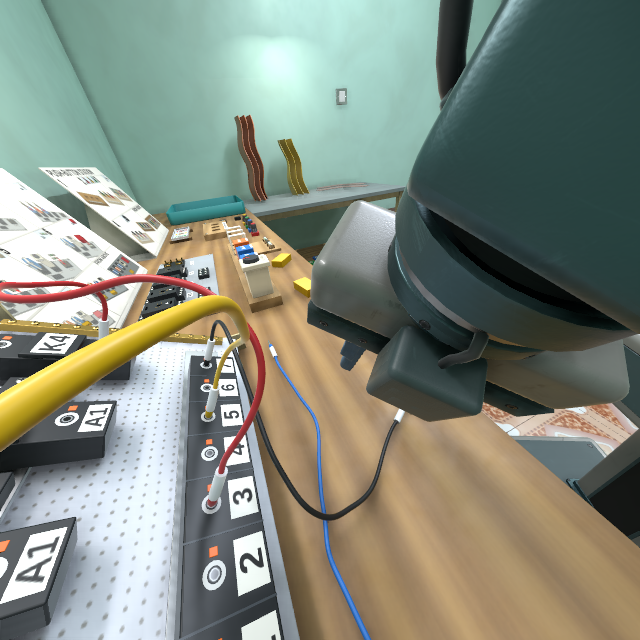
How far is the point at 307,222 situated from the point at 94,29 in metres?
1.449

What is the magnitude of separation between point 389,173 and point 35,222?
90.85 inches

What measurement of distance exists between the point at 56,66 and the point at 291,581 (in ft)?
6.193

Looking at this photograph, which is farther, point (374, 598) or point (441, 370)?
point (374, 598)

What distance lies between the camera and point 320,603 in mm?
150

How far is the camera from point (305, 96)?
162.5 cm

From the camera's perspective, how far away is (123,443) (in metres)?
0.178

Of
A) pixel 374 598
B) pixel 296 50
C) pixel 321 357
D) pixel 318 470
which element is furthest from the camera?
pixel 296 50

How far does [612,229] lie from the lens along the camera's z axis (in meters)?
0.036

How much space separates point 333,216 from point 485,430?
7.027ft

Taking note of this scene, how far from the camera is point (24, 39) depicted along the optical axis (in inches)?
33.43

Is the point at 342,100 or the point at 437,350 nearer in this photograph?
the point at 437,350

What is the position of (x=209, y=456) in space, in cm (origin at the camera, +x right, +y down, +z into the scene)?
(-7.6, 9.4, 16.5)

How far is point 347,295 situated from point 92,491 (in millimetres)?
198

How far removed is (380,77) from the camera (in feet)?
5.709

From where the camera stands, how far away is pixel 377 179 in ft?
6.908

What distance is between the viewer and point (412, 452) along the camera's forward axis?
218 millimetres

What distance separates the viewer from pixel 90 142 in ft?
3.701

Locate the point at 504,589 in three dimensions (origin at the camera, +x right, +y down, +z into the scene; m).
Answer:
(0.113, 0.165, 0.148)

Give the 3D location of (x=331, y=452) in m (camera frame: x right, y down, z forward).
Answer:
(0.011, 0.124, 0.225)

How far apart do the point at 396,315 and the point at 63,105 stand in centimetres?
164.5

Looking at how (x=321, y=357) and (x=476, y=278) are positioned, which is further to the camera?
(x=321, y=357)

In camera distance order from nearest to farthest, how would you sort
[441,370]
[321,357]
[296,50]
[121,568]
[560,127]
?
[560,127] < [441,370] < [121,568] < [321,357] < [296,50]
